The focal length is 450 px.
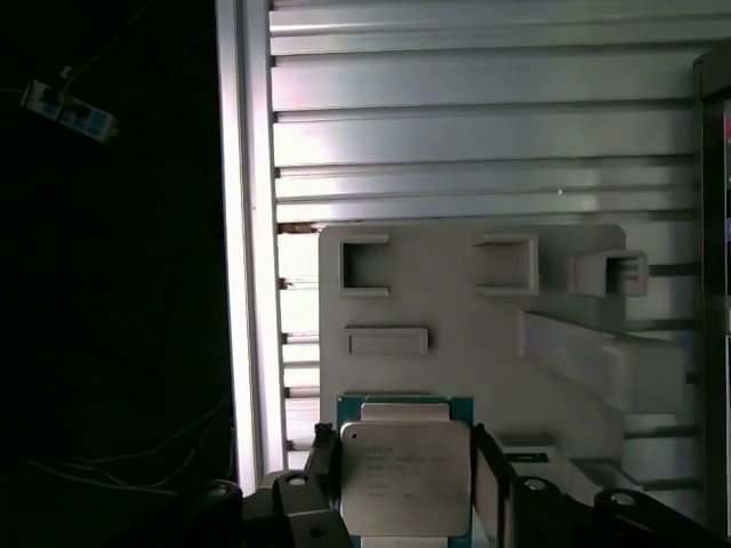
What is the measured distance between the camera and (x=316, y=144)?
32.2cm

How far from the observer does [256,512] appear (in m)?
0.104

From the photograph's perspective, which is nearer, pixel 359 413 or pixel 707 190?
pixel 359 413

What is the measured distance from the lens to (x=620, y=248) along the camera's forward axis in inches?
12.55

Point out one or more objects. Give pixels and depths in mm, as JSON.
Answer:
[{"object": "grey tray", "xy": [480, 332], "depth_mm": 319}, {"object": "cpu", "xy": [403, 480], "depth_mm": 146}]

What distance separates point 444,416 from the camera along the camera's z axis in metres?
0.151

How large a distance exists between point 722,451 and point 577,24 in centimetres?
31.6

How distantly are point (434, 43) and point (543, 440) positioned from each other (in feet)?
0.960

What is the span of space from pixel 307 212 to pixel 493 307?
0.148 metres

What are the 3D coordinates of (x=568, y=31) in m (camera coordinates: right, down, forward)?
(0.145, -0.178, 0.317)

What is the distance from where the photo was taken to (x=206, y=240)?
1.141 m

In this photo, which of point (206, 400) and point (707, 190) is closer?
point (707, 190)

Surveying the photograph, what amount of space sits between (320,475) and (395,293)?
0.206m

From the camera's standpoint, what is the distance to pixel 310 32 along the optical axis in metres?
0.320

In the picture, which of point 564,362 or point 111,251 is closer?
point 564,362

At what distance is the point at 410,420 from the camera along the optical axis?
0.147 m

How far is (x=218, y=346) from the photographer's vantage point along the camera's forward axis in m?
1.153

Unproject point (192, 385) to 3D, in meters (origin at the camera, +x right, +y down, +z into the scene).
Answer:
(-0.439, 0.264, 1.158)
